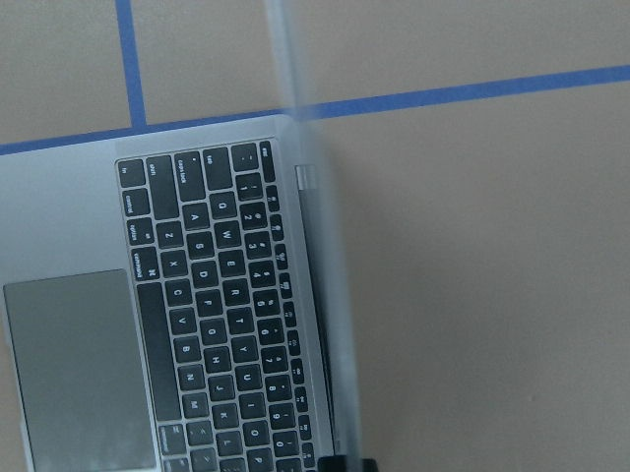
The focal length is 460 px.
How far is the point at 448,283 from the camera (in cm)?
30.6

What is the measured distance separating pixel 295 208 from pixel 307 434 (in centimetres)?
15.1

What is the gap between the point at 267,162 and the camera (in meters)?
0.299

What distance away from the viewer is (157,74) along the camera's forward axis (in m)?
0.304

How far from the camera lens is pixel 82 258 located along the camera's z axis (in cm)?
30.2

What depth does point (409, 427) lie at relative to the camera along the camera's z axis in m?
0.312

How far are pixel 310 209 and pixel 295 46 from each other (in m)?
0.108

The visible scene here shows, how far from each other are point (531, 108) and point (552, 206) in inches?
2.60

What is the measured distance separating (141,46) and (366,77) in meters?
0.151

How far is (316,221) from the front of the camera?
307mm

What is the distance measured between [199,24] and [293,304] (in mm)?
196

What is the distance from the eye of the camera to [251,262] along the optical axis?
29.9cm

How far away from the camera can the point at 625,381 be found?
0.998ft

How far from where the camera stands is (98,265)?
302mm

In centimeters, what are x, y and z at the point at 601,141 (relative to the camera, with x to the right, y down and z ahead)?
(18.7, -6.3, 29.7)

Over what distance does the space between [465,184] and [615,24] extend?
140 millimetres

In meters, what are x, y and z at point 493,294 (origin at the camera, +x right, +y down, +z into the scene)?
(0.119, 0.038, 0.305)

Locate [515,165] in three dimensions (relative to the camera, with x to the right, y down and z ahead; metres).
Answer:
(0.132, -0.048, 0.300)
